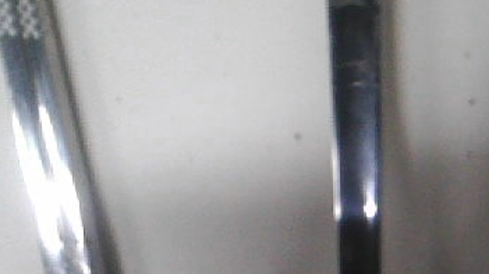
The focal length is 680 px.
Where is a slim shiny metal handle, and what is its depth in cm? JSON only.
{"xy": [49, 145], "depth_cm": 12.1}
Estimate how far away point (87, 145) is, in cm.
12.1
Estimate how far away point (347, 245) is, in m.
0.118
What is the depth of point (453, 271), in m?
0.118
